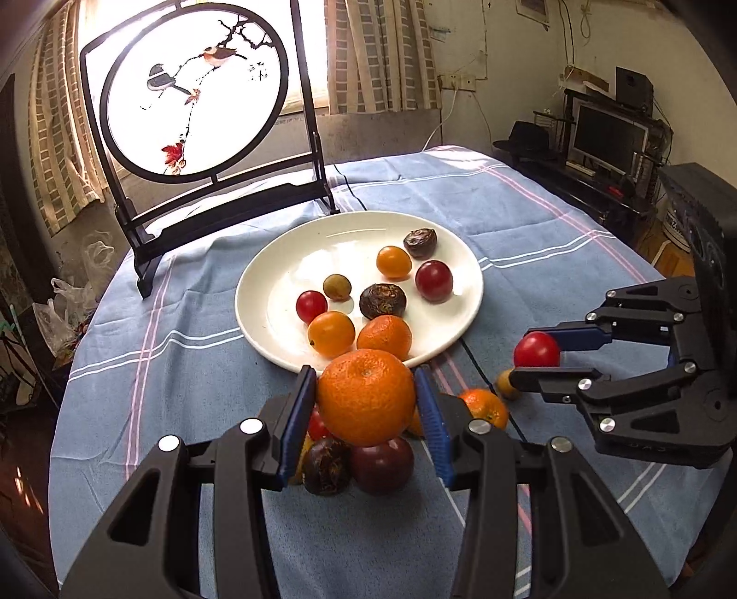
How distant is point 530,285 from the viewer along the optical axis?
294mm

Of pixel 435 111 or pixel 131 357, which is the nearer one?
pixel 131 357

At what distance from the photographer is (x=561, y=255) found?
1.084 ft

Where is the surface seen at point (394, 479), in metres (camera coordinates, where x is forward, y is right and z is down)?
(0.148, 0.018, 0.107)

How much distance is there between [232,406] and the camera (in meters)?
0.218

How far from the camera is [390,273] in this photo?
0.301 meters

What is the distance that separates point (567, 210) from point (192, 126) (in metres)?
0.635

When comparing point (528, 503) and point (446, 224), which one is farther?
point (446, 224)

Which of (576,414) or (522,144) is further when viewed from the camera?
(522,144)

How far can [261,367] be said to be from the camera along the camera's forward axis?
244 millimetres

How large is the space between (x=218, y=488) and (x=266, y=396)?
0.182 meters

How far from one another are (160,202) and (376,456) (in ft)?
4.133

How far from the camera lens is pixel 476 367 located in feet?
0.752

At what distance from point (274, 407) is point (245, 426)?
1.7 cm

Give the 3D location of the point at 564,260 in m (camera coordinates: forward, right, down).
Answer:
(0.322, 0.281, -0.059)

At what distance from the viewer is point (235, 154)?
36.2 cm

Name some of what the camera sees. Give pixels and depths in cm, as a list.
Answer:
- black-framed round bird screen [194, 92]: 26.9 cm
- large orange mandarin [366, 397]: 10.4 cm
- white plate [277, 272]: 33.1 cm

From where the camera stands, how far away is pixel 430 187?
51.3cm
